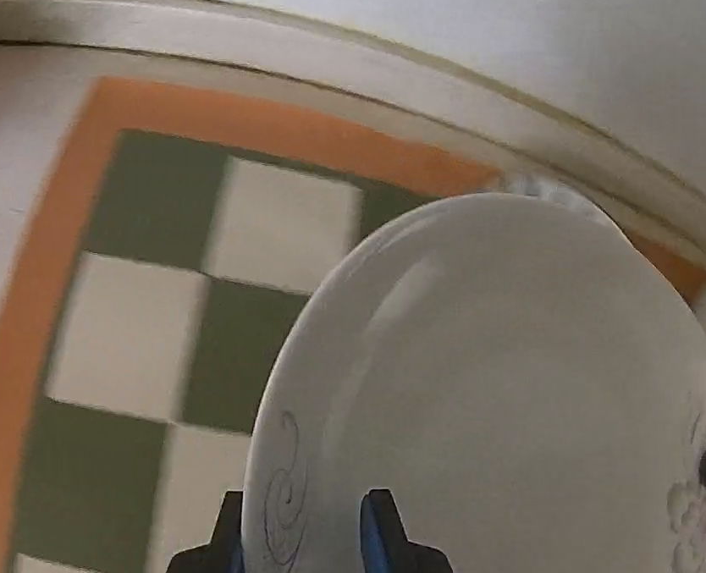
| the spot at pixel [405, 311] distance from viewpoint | 14.5 cm |
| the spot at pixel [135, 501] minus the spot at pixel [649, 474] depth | 5.4 cm |
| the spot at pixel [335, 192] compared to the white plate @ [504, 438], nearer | The white plate @ [504, 438] |
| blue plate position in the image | Blue plate not visible |
